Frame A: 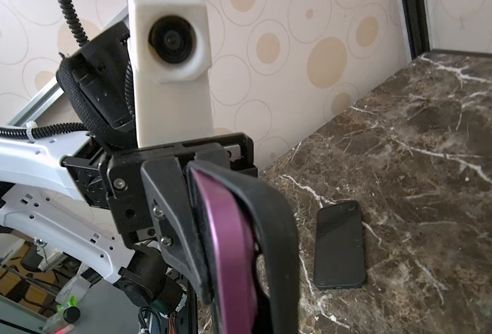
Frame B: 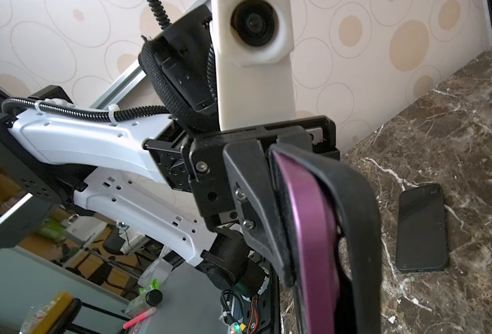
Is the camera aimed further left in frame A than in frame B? No
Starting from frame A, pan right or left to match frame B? Left
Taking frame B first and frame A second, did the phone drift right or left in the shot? Left
